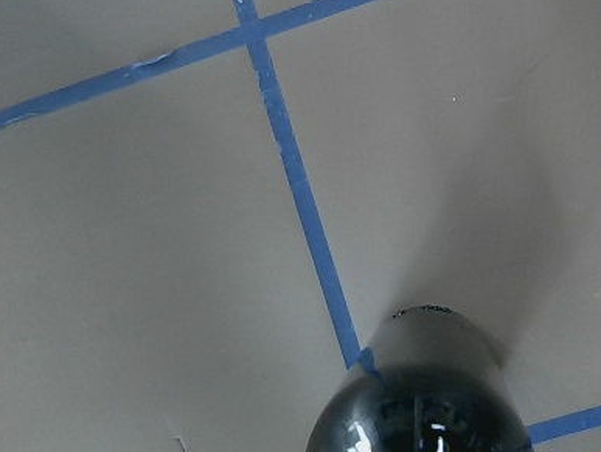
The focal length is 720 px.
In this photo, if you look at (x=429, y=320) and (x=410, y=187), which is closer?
(x=429, y=320)

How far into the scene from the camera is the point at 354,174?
365mm

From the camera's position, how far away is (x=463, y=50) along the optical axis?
13.82 inches

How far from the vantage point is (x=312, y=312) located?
37.3 centimetres

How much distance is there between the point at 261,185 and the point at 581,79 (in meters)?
0.169

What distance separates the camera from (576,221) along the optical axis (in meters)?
0.345

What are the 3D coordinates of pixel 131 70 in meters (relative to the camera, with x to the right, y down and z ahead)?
(-0.088, -0.081, 0.385)

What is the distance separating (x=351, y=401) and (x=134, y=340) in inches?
8.04

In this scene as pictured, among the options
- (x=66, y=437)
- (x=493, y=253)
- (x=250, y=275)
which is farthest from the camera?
(x=66, y=437)

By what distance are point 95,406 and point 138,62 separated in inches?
7.26

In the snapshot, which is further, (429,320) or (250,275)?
(250,275)

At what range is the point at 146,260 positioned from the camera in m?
0.390

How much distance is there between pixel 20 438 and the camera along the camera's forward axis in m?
0.409

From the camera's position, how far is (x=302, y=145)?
0.370 m

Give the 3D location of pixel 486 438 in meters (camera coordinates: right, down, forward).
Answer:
(0.054, 0.062, 0.205)

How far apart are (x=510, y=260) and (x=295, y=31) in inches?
6.25

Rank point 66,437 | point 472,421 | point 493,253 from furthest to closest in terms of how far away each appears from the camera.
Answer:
point 66,437
point 493,253
point 472,421

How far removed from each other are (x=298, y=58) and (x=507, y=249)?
143 mm

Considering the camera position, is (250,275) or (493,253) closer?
(493,253)

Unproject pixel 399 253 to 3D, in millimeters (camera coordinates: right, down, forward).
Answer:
(51, 14, 363)

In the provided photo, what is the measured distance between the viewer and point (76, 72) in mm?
391

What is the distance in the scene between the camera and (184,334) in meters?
0.388

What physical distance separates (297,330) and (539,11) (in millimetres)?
202
